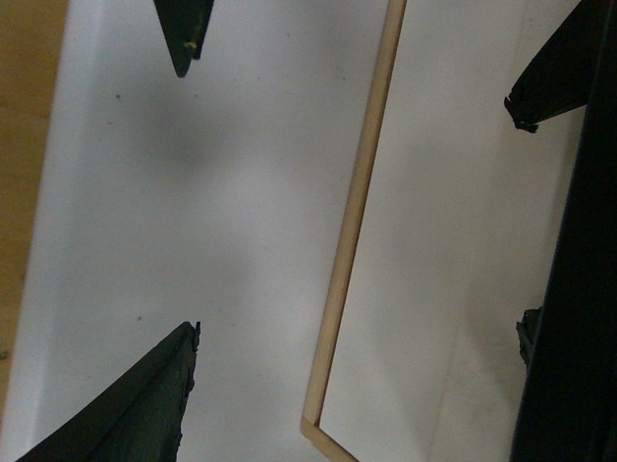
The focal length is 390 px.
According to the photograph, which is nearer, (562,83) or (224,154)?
(562,83)

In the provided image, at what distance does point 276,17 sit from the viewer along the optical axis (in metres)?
0.208

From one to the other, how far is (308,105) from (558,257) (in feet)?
0.611

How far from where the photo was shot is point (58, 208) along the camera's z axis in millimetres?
166

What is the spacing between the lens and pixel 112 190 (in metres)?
0.175

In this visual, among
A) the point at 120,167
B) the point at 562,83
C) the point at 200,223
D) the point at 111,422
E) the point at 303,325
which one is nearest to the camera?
the point at 111,422

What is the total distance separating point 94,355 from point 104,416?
126 millimetres

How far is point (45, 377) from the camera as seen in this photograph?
16.7 cm

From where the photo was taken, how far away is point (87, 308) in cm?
17.4

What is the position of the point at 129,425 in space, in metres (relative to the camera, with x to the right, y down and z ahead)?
(-0.033, 0.036, 0.071)

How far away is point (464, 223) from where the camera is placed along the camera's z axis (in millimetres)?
185

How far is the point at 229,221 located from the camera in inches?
8.14

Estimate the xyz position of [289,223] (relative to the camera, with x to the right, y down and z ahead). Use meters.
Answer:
(-0.011, -0.005, 0.228)

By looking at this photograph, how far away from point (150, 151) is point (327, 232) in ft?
0.373

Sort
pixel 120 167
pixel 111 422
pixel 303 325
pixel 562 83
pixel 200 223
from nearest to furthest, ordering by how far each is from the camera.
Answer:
1. pixel 111 422
2. pixel 562 83
3. pixel 120 167
4. pixel 200 223
5. pixel 303 325

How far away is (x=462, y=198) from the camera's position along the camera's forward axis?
0.189 m

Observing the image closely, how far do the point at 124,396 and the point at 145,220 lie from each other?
12.3cm

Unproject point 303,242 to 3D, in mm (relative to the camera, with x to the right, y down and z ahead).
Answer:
(-3, 7, 236)

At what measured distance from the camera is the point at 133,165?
7.01 inches

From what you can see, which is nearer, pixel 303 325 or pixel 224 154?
pixel 224 154

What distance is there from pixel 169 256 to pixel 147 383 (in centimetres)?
12.1

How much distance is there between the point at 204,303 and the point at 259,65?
0.423ft

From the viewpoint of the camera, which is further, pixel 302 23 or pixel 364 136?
pixel 364 136
